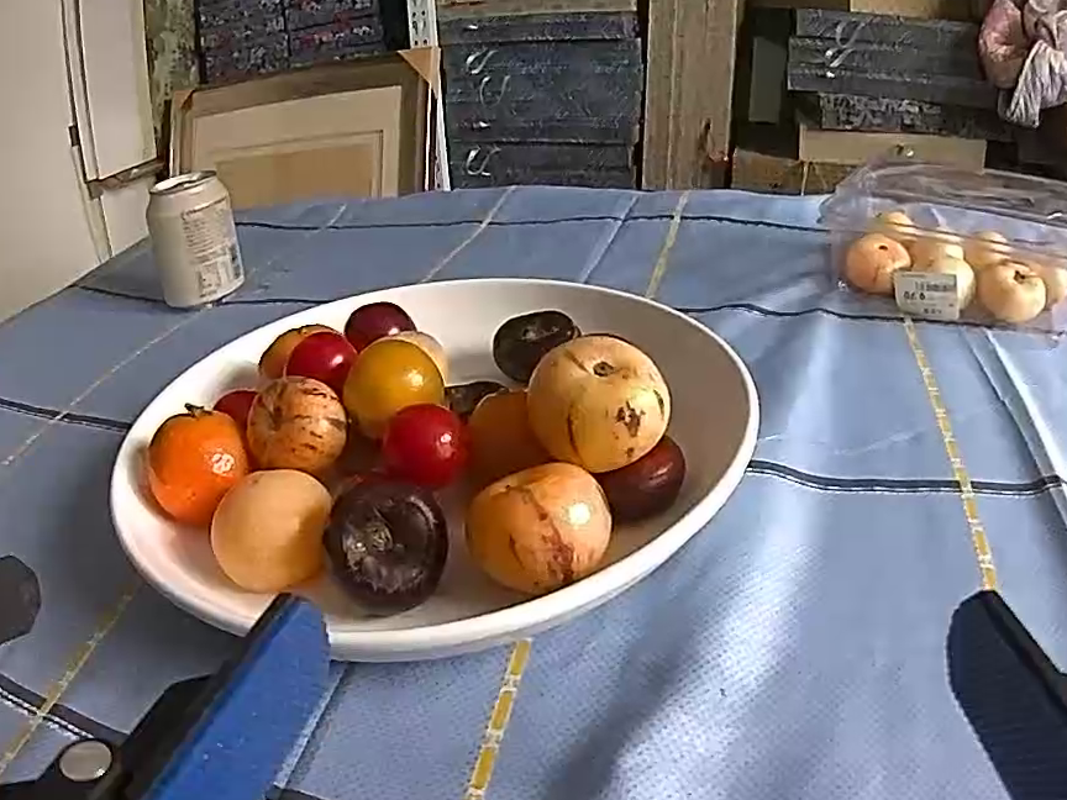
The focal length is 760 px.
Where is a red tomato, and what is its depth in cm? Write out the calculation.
Position in the image: (424, 448)
Endpoints: (383, 446), (467, 446)
Size in the image = 467 - 383 = 84 px
Physical size ≈ 2.8 cm
Distance = focal length · physical size / size in the image = 760 · 2.8 / 84 = 25.3 cm
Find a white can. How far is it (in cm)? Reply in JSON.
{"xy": [190, 220], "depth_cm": 45.1}
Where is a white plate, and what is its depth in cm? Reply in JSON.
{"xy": [711, 393], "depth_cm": 30.8}
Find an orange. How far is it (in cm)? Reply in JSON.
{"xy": [198, 453], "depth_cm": 24.4}
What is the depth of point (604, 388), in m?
0.234
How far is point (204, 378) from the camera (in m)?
0.317
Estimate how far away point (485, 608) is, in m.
0.224
